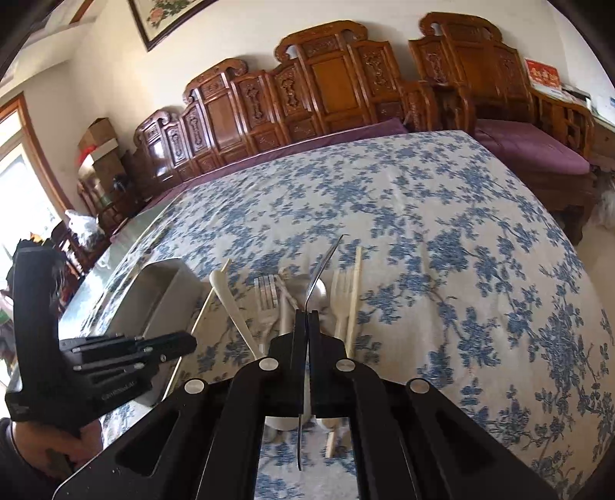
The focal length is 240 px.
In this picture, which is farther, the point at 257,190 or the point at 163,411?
the point at 257,190

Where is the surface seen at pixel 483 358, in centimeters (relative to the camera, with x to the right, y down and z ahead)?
(14.5, 8.1, 14.1)

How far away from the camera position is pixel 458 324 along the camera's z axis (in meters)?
0.172

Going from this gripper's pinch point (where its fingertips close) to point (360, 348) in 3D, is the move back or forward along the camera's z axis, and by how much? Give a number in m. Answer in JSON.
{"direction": "forward", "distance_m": 0.063}

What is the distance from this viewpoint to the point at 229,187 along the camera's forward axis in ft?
2.059

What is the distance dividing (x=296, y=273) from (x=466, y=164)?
0.375 meters

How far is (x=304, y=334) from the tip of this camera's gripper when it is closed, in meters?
0.029

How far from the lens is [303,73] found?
981 millimetres

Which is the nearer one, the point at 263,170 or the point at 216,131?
the point at 263,170

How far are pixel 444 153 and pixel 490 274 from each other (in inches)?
12.99

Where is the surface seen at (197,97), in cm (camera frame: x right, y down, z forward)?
(-71.3, -106.5, 117.2)

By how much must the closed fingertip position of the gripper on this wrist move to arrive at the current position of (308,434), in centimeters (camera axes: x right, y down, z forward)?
(0.1, 10.1, 2.1)

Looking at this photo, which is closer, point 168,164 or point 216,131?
point 216,131

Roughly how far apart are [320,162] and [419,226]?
0.334 metres

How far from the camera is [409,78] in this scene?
86.9 centimetres

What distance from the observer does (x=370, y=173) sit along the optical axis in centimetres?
41.5

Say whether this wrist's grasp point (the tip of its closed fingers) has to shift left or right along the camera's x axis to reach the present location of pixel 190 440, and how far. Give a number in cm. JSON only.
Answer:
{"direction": "left", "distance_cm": 3.2}

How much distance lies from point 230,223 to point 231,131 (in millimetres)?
1134

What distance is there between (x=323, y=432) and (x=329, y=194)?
14.04 inches

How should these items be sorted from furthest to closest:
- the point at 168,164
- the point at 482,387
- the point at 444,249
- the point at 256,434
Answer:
the point at 168,164 > the point at 444,249 > the point at 482,387 > the point at 256,434

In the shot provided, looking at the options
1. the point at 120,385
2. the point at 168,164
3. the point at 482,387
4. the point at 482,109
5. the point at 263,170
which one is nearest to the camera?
the point at 120,385

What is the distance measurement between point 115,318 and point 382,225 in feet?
1.360

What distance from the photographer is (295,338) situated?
3.83 inches

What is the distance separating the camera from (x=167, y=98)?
1213 millimetres

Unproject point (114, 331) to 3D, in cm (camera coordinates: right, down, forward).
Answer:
(-28.8, 10.8, 25.7)

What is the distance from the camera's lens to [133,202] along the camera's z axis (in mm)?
1551

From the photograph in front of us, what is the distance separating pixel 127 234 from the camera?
77.0cm
